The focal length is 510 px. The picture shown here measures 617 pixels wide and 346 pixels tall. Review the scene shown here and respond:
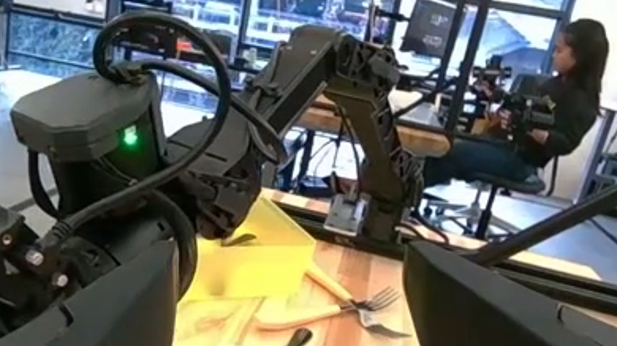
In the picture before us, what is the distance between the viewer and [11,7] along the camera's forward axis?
15.557 ft

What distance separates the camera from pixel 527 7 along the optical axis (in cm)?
442.6

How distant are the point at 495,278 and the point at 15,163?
3.518 meters

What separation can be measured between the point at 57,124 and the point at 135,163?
45 millimetres

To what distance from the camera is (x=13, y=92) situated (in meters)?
4.360

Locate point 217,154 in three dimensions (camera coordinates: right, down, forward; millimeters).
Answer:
(-62, -13, 342)

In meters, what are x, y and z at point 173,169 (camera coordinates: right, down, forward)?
(-0.077, -0.002, 0.284)

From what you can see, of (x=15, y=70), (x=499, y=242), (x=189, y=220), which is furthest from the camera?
(x=15, y=70)

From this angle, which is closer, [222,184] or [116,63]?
[116,63]

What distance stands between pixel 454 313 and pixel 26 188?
10.146ft

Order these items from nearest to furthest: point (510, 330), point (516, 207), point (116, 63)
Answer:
point (510, 330)
point (116, 63)
point (516, 207)

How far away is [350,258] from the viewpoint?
2.454 ft

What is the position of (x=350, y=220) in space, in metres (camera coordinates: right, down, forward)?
(0.063, 0.076, 0.834)

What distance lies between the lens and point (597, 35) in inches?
97.31

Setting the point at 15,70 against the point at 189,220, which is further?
the point at 15,70

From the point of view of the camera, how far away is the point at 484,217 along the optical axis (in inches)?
118.77

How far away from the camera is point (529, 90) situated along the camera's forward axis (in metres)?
2.523

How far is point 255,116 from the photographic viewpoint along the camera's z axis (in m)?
0.369

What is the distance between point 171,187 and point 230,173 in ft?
0.150

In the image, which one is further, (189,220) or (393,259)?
(393,259)

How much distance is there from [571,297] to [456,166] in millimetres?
1699

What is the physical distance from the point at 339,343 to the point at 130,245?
31.7cm

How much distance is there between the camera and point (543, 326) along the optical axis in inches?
2.85
